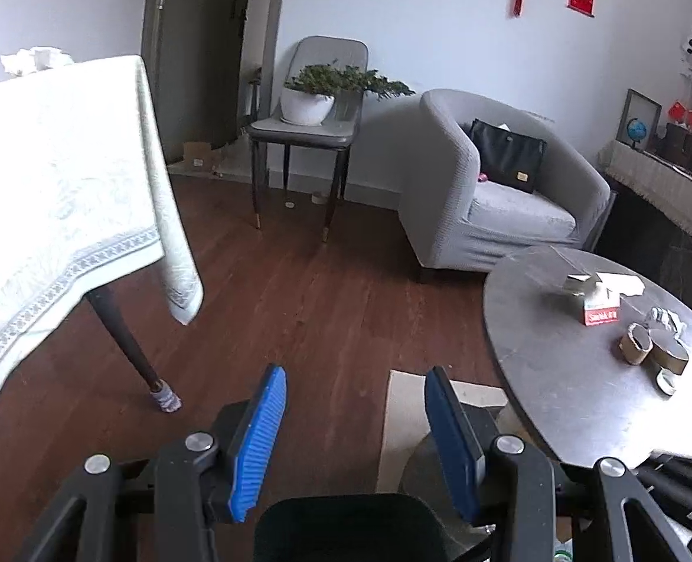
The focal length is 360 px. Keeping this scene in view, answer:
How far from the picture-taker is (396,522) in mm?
421

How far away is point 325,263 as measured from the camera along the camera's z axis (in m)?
1.334

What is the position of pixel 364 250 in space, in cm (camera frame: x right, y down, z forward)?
(7.4, -12.1, 144.5)

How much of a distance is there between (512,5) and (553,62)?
1.085 feet

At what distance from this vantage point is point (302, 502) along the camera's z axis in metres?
0.374

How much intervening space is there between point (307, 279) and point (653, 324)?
1.044 metres

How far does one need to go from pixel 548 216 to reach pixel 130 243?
122.0 cm

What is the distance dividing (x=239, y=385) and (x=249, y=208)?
1.044m

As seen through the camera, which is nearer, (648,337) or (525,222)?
(648,337)

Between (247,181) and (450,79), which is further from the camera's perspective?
(247,181)

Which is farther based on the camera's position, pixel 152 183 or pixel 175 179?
pixel 175 179

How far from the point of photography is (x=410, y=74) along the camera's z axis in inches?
57.09

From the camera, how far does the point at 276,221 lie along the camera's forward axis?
5.157 feet

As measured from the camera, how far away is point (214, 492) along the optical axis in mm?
68

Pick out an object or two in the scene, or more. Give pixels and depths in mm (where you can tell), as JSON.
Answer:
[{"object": "potted plant", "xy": [310, 103], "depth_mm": 1287}, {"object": "white cloth", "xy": [3, 221]}, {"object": "crumpled white paper", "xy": [665, 319], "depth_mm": 304}, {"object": "round grey table", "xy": [564, 363], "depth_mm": 281}, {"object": "grey armchair", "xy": [505, 192], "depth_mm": 1209}]

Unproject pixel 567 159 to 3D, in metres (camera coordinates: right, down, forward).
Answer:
(0.860, -0.478, 1.172)

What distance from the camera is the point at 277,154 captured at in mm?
1783

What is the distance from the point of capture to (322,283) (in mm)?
1229
